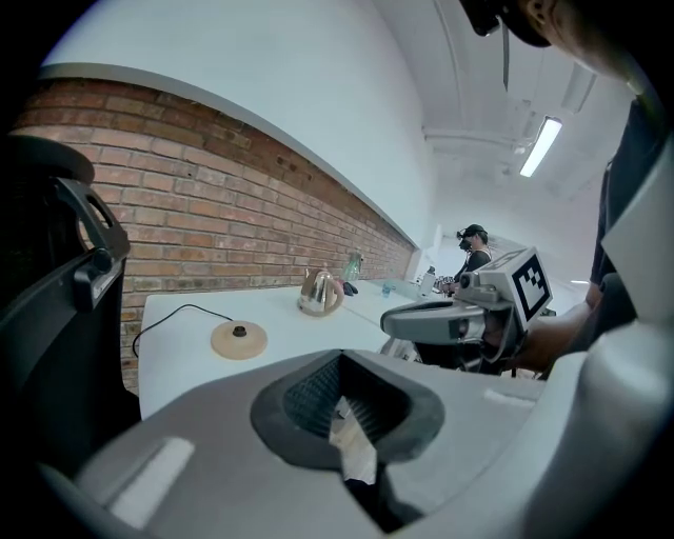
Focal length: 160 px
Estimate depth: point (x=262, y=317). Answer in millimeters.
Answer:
roughly 538 mm
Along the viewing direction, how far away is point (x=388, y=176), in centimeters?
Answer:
roughly 121 cm
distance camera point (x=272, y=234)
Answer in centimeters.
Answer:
roughly 74 cm
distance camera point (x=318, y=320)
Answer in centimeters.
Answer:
roughly 64 cm
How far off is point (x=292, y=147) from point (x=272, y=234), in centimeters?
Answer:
roughly 42 cm
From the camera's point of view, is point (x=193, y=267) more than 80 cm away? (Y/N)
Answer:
N
